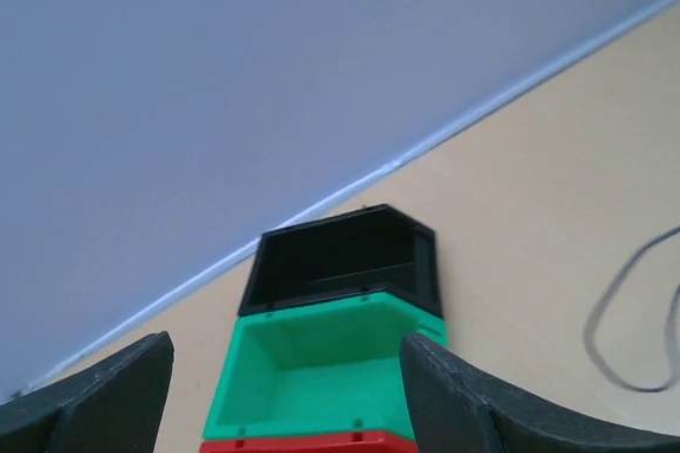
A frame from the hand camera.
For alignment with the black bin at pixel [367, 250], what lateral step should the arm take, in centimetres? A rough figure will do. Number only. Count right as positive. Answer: 7
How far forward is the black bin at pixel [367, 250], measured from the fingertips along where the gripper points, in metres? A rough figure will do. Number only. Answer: 0.26
